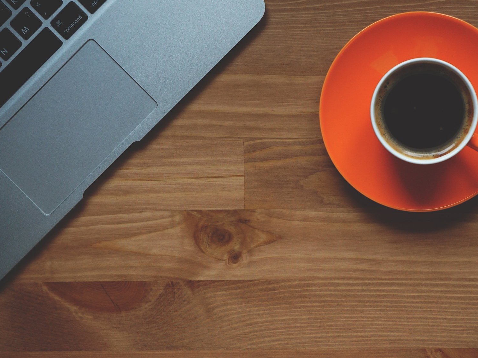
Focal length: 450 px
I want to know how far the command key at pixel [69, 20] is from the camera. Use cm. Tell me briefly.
Roughly 28.2cm.
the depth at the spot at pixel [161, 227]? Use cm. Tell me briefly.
Its depth is about 33.1cm.
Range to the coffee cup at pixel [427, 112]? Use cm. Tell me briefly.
29.9cm.
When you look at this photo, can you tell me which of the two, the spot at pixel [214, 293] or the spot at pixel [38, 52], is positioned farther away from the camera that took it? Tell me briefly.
The spot at pixel [214, 293] is deeper.
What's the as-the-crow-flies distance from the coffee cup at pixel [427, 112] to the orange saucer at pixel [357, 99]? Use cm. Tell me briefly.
That's roughly 4.6cm.
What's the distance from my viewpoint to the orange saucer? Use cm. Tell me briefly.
Around 30.5cm.
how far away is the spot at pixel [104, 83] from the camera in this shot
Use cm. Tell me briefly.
The camera is 29.7cm from the spot at pixel [104, 83].
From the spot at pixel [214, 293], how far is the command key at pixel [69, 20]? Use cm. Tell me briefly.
Best guess: 20.8cm.
